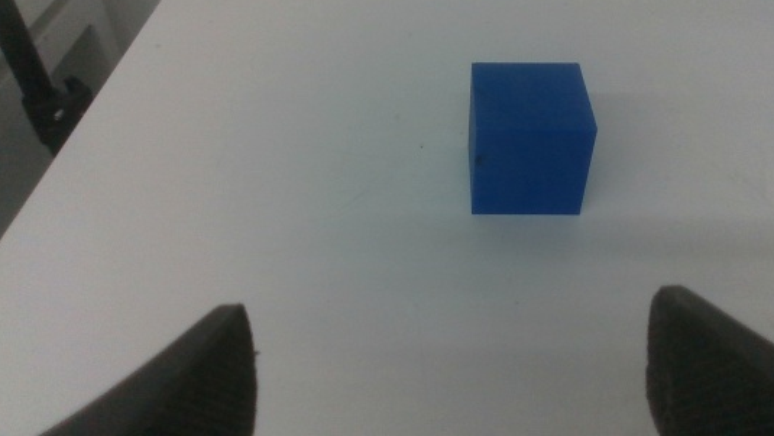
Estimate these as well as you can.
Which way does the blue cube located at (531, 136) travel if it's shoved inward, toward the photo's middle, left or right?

left

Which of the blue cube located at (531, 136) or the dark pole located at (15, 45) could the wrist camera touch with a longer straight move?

the dark pole

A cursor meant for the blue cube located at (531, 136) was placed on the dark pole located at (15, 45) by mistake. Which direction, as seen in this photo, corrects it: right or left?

right

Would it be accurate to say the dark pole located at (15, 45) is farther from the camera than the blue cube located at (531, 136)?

yes

